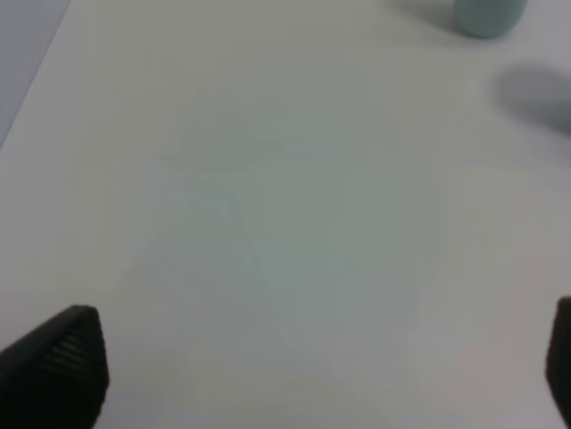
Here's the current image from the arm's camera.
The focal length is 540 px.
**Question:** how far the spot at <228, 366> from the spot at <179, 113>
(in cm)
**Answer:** It's about 23.9 cm.

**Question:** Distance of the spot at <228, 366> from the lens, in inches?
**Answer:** 12.9 in from the camera.

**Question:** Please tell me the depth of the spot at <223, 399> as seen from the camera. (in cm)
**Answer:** The spot at <223, 399> sits about 31.5 cm away.

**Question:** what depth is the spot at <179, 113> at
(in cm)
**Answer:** I'd estimate 47.5 cm.

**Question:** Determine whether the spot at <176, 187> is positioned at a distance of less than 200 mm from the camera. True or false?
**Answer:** false

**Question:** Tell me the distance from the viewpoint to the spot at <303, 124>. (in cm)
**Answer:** The spot at <303, 124> sits about 45.8 cm away.

